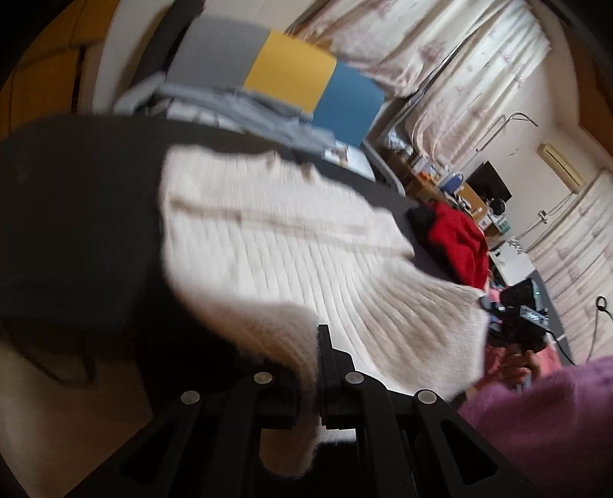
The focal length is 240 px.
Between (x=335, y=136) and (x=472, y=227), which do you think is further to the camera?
(x=335, y=136)

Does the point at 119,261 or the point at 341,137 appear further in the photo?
the point at 341,137

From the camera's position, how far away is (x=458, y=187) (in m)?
1.966

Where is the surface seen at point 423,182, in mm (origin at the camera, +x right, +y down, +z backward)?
(844, -605, -1460)

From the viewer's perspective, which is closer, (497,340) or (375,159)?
(497,340)

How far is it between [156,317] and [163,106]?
870 millimetres

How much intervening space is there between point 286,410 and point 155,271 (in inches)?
9.45

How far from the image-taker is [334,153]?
104.2 centimetres

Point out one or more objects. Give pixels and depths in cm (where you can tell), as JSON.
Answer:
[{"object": "cream ribbed knit sweater", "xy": [276, 253]}, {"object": "purple sleeve", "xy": [556, 414]}, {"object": "red garment", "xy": [456, 241], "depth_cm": 67.6}]

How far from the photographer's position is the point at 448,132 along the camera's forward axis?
1.433m

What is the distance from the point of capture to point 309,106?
1.018 meters

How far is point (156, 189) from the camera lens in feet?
0.981

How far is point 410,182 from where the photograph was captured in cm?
147.3

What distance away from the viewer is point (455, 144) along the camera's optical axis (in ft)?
4.940

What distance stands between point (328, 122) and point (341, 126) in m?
0.082

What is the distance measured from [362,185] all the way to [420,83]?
1.197 meters

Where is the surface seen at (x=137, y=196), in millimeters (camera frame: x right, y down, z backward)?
(-252, -106, -277)

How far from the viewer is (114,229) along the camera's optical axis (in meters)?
0.231
